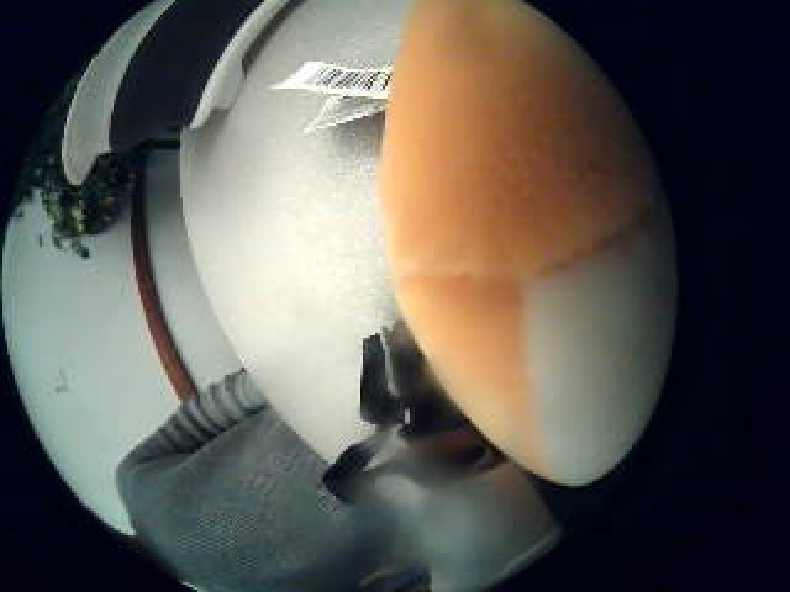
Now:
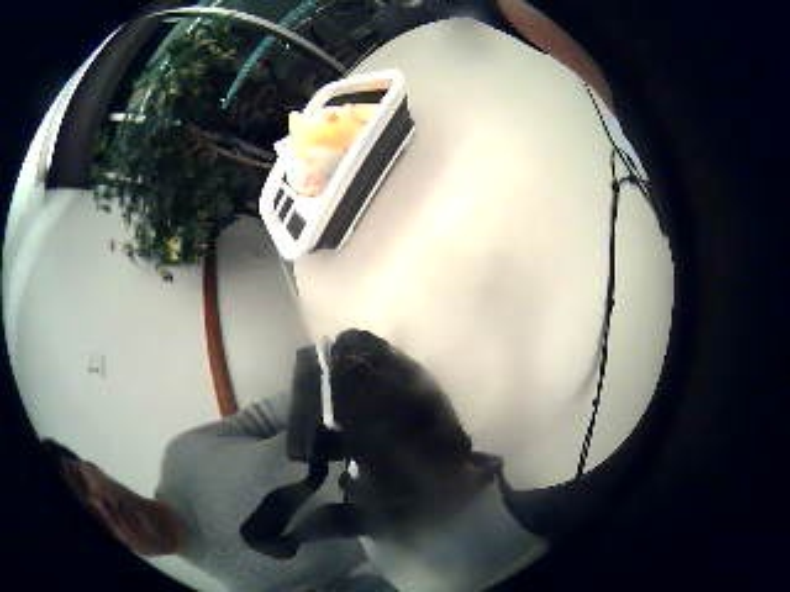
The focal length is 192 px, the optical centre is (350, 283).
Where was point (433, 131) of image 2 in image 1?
out of view
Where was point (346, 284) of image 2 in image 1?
[230, 210]
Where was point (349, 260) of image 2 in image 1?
[231, 146]
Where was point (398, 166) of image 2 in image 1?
out of view
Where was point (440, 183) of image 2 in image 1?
out of view
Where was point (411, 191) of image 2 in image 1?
out of view
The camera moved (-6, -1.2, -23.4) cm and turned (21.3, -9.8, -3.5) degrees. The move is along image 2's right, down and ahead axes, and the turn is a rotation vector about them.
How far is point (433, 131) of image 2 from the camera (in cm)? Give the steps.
In image 1: out of view, so can't triangulate
Depth ≈ 26.6 cm
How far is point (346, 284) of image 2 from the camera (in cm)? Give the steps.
In image 1: (230, 210)
Lens distortion: too large to triangulate
Depth ≈ 38.9 cm
